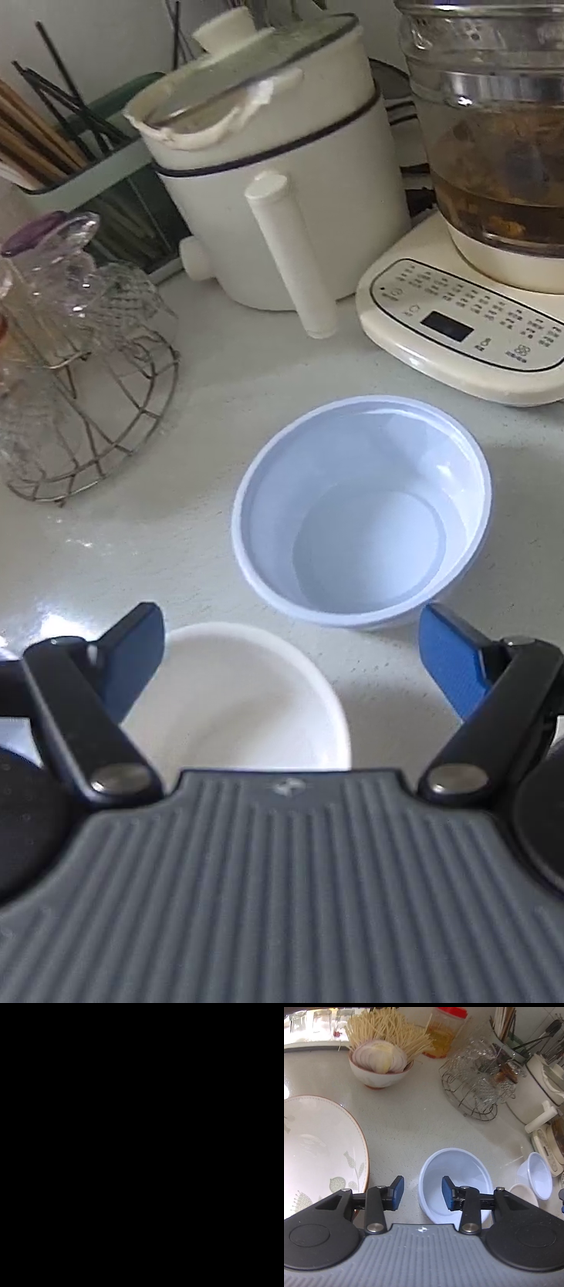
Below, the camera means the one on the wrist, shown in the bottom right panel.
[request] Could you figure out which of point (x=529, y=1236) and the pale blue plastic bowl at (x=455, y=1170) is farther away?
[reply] The pale blue plastic bowl at (x=455, y=1170) is further away.
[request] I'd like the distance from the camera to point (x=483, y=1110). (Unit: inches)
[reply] Approximately 14.4 inches.
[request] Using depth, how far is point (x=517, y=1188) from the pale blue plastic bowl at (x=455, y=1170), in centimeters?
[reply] About 12.7 centimeters, straight-line.
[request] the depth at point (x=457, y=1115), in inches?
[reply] About 13.0 inches.
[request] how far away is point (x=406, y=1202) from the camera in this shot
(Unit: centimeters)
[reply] 21.6 centimeters.
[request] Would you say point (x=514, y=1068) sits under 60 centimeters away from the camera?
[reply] yes
